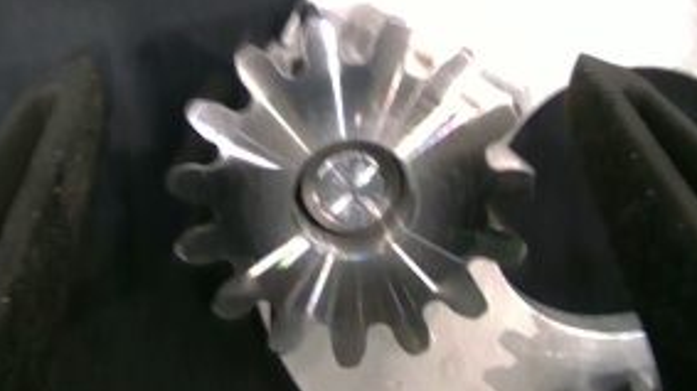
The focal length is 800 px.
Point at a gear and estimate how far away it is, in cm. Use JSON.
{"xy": [360, 168], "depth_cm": 10.8}
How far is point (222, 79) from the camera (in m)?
0.141
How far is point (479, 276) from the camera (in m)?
0.142
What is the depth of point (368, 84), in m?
0.106
